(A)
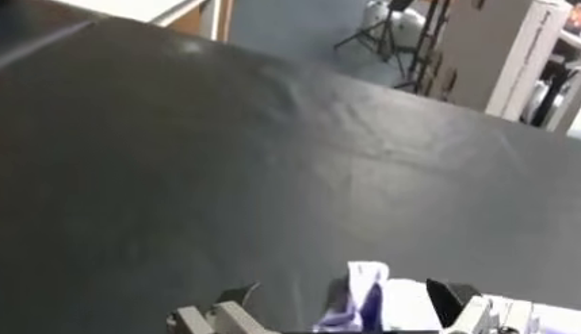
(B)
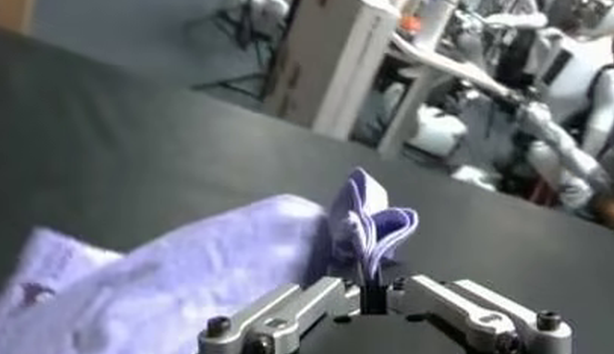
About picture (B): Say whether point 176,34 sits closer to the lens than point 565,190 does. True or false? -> False
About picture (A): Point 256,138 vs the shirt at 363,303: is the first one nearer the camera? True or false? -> False
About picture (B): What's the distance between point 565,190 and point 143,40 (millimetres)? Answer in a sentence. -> The Euclidean distance from point 565,190 to point 143,40 measures 2302 millimeters.
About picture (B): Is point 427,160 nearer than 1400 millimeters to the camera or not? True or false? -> False
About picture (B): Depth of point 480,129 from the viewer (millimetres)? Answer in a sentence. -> Measured from the camera, point 480,129 is 4022 millimeters away.
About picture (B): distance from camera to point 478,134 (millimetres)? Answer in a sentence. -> The range from the camera to point 478,134 is 3880 millimeters.
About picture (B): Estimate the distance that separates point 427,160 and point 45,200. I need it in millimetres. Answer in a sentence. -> Between point 427,160 and point 45,200, the distance is 2846 millimeters.
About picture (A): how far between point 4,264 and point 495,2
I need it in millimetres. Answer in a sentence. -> From point 4,264 to point 495,2 it is 1465 millimeters.
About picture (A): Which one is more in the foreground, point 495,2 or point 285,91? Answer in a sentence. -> Looking at point 495,2 and point 285,91, the camera sits closer to point 285,91.
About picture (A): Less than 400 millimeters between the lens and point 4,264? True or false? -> True
